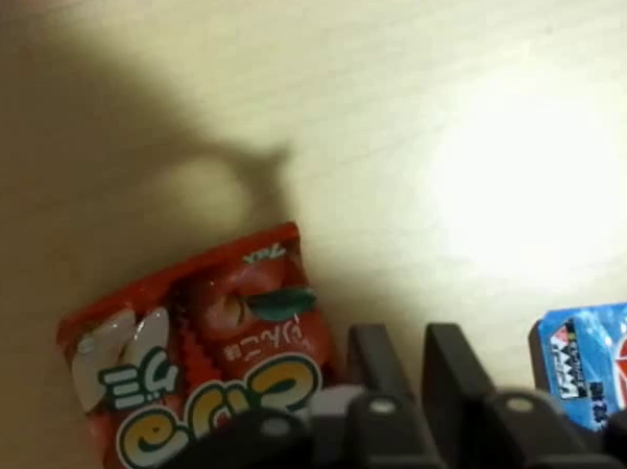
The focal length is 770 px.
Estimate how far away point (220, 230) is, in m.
0.295
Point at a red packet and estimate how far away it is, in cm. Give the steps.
Position in the image: (201, 346)
Edge pixels: (81, 404), (316, 305)
Size in pixels = √((316 − 81)² + (404 − 305)²) = 255 px
True size ≈ 9.4 cm
Depth = focal length × true size / size in pixels = 770 × 9.4 / 255 = 28.4 cm
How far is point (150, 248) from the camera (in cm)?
29.9
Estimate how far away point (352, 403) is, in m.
0.129
